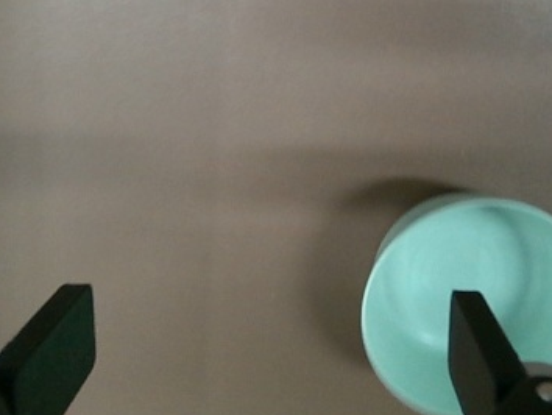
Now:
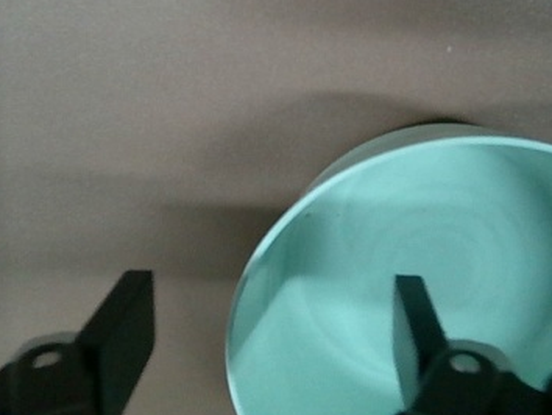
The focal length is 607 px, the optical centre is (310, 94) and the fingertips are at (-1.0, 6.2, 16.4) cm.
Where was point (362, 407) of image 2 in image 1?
[422, 357]
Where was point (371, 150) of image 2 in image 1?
[419, 213]
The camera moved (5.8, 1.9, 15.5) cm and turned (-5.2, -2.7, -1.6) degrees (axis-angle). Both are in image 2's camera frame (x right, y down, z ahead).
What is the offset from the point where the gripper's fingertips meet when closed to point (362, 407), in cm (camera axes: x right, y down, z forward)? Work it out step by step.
In image 1: (422, 357)
Lens distortion: small
Without the rotation = (422, 357) rotated by (5.2, 2.7, 1.6) degrees = (441, 299)
Shift in y = 299 - 407 = -108 px
Pixels from centre = 299 - 94 = 205 px
Depth = (focal length × move down - pixels from centre × move ahead) / shift = (607 × 1.9 - 205 × 15.5) / (-108) = (1153.3 - 3177.5) / (-108) = -2024.2 / (-108) = 18.7 cm
Right of the camera = (x - centre x) × depth / focal length = (362 - 310) × 18.7 / 607 = 1.6 cm
Down from the camera = (y - centre y) × depth / focal length = (407 - 94) × 18.7 / 607 = 9.6 cm
Offset = (right, down, depth) - fingertips = (1.6, 9.6, 18.7) - (-1.0, 6.2, 16.4) = (2.6, 3.4, 2.3) cm
Would the fingertips close on that exact spot? no
